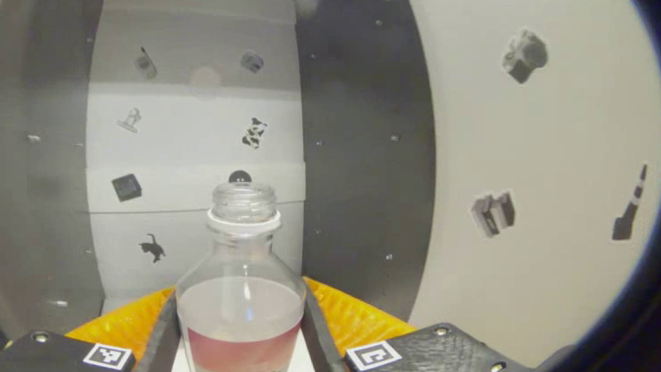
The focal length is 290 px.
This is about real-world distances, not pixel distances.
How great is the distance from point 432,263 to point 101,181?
1.462 feet

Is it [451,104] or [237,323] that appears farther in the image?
[451,104]

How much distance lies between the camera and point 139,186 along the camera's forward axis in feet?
1.133

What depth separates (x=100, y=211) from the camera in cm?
31.2

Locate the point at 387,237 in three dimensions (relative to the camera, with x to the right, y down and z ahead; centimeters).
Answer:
(7.6, 7.5, 36.4)

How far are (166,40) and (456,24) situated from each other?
16.34 inches

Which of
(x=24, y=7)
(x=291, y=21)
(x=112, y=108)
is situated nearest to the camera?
(x=24, y=7)

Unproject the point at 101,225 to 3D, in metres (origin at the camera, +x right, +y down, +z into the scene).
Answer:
(-0.319, 0.082, 0.315)

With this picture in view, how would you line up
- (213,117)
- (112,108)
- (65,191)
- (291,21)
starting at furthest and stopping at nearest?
(291,21), (213,117), (112,108), (65,191)

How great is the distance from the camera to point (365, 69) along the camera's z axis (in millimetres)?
355

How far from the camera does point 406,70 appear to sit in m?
0.299

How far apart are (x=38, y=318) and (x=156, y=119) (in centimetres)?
35.0

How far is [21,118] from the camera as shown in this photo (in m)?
0.096

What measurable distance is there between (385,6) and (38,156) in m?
0.412

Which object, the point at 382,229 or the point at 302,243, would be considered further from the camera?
the point at 302,243

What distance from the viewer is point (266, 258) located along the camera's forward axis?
0.394ft

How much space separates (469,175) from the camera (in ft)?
0.841

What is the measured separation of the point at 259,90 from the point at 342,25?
188mm

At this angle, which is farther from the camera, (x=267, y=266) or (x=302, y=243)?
(x=302, y=243)

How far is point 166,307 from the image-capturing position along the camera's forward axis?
0.348 feet

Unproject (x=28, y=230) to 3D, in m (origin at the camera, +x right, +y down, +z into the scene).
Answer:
(-0.190, 0.048, 0.108)

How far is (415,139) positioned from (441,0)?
174 millimetres

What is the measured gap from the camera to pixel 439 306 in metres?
0.282
